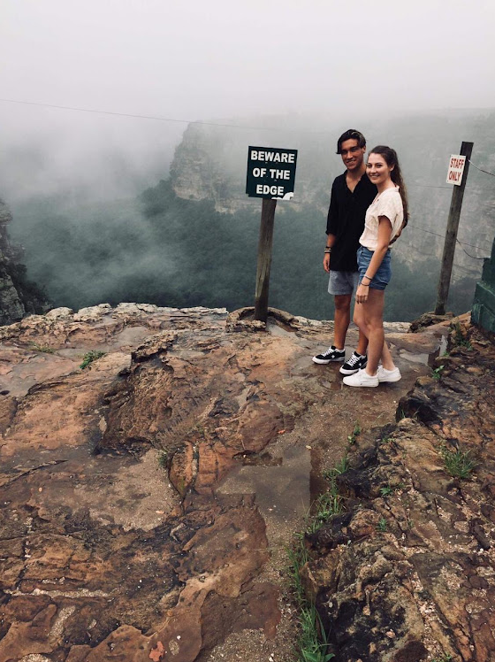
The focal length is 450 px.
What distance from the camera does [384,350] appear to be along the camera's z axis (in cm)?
373

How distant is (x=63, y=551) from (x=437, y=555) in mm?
1852

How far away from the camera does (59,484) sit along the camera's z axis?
2.95 metres

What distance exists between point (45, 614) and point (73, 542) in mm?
433

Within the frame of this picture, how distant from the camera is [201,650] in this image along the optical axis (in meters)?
1.86

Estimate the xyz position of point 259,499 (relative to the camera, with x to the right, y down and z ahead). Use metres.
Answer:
(0.07, 1.00, 2.65)

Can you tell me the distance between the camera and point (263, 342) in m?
4.69

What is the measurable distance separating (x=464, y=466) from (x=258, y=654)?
129 cm

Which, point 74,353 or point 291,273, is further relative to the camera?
point 291,273

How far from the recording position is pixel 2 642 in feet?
6.19

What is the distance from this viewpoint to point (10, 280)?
39029 mm

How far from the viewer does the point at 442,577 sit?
175cm

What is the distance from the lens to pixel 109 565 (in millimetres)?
2305

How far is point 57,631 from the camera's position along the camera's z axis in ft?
6.41

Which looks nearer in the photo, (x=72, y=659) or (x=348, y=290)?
(x=72, y=659)

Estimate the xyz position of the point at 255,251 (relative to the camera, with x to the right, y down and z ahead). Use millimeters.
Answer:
(971, -10268, 58060)

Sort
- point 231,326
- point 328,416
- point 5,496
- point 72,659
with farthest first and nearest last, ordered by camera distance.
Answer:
point 231,326
point 328,416
point 5,496
point 72,659

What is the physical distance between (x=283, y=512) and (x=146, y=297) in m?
50.3

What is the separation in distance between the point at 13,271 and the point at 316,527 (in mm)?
49712

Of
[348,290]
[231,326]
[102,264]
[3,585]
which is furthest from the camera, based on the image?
[102,264]

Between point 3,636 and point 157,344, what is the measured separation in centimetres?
287

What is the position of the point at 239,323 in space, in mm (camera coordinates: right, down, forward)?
(-103, -105, 6137)
